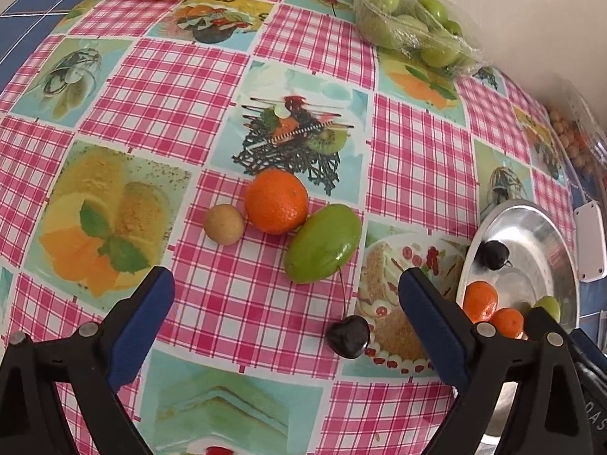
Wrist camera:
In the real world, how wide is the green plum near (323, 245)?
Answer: The green plum near (323, 245): about 3.4 centimeters.
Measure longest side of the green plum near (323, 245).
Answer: About 5.6 centimeters, I think.
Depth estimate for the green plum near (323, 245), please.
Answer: The camera is 16.0 centimeters from the green plum near (323, 245).
